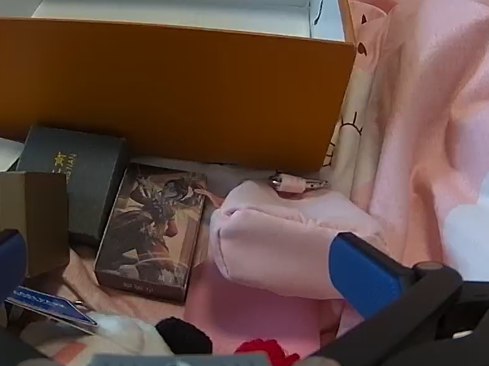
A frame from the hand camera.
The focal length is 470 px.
Q1. Tapping the blue tag at (49, 306) on its left side as the camera sees it: will that move the blue tag at (49, 306) away from the soft toy?
A) no B) yes
A1. A) no

Q2. The gold box at (18, 209) lands on which side, left or right, if the image is flipped top-to-bottom?
A) right B) left
A2. B) left

Q3. Which side of centre would the picture-printed box at (153, 234) appear on in a copy of this photo wrongly mirrored left-to-right twice, left or right?
A) left B) right
A3. A) left

Q4. If this photo were rotated a full 360 degrees, would the blue tag at (49, 306) end up to the right or left of the pink pouch?
A) right B) left
A4. B) left

Q5. Moving the open orange box at (137, 90) the greatest distance sideways to touch a side border, which border, right or left, would it touch?
A) right B) left
A5. A) right

Q6. If the arm adds an item to the right end of the row formed by the pink pouch and the soft toy, which one does it go next to, the soft toy or the pink pouch?
A) the pink pouch B) the soft toy
A6. A) the pink pouch

